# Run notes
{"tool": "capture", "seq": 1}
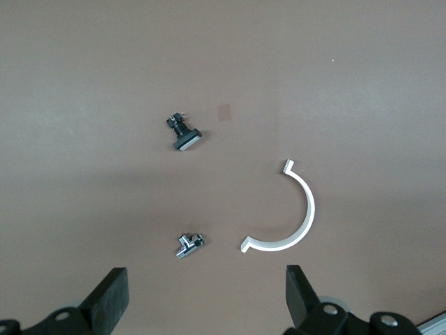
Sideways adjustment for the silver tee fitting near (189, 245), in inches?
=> left: 2.3 inches
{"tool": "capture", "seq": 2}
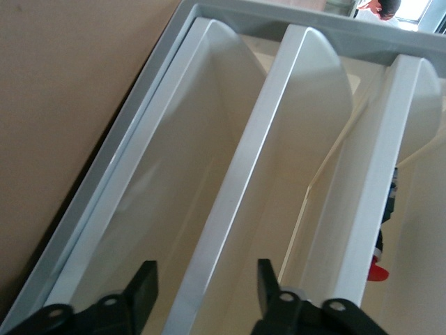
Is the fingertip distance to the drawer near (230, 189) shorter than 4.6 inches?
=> yep
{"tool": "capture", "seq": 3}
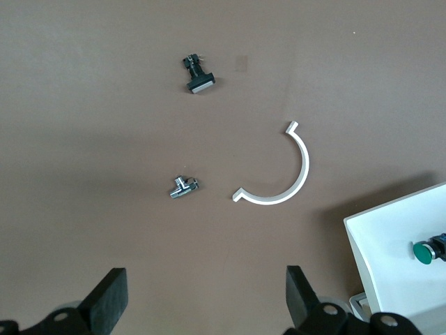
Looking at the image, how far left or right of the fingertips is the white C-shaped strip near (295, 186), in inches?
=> right: 5.9 inches
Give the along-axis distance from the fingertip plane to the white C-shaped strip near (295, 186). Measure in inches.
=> 14.9 inches
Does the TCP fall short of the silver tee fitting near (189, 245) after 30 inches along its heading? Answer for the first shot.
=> nope
